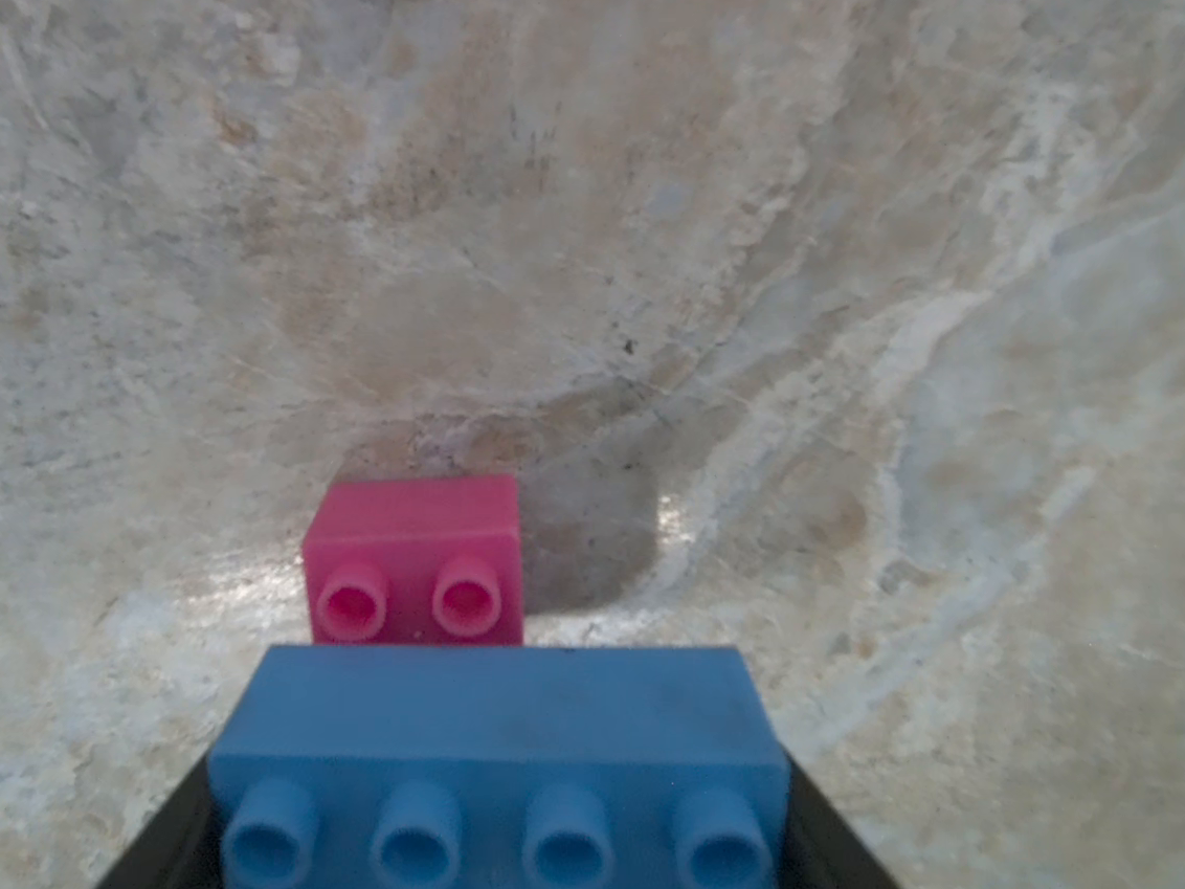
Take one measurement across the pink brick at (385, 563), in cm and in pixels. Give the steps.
Real span ≈ 3.1 cm
Edge pixels: (304, 566), (520, 559)
Span in pixels = sqrt((520 - 304)^2 + (566 - 559)^2) = 216 px
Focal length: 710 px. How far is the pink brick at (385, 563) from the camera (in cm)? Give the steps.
Depth = focal length * real span / span in pixels = 710 * 3.1 / 216 = 10.2 cm
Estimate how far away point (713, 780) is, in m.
0.074
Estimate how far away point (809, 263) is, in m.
0.111
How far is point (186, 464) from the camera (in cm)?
11.8
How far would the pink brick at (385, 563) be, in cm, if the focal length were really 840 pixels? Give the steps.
Depth = focal length * real span / span in pixels = 840 * 3.1 / 216 = 12.1 cm
